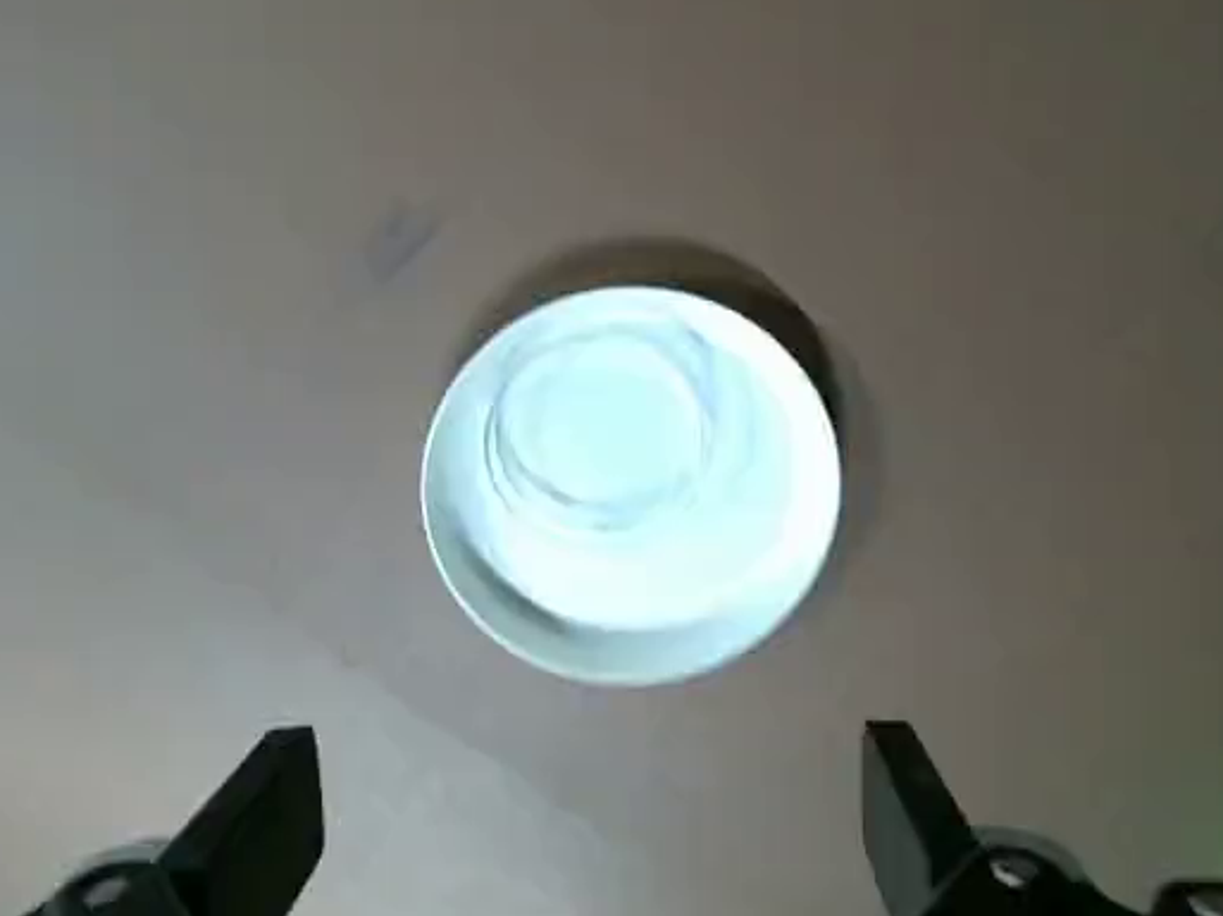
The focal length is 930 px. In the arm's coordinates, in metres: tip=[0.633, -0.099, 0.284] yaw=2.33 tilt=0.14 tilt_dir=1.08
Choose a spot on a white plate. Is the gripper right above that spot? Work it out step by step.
White plate: at (632, 466)
Where the gripper would land: (605, 385)
Offset right in the picture ≈ 0.012 m
Offset up in the picture ≈ -0.039 m
Picture right, in the arm's axes = (cos(yaw), sin(yaw)) = (cos(2.33), sin(2.33)) = (-0.688, 0.725)
Picture up, in the arm's axes = (-sin(yaw), cos(yaw)) = (-0.725, -0.688)
Move = offset right × picture right + offset up × picture up = 0.012 × (-0.688, 0.725) + (-0.039) × (-0.725, -0.688) = (0.020, 0.036) m
New position = tip + move = (0.633, -0.099) + (0.020, 0.036) = (0.653, -0.063) m
Distance to move = √(0.020² + 0.036²) = 0.041 m
Lined up (within 0.02 m)? 0.041 ≥ 0.02, so no
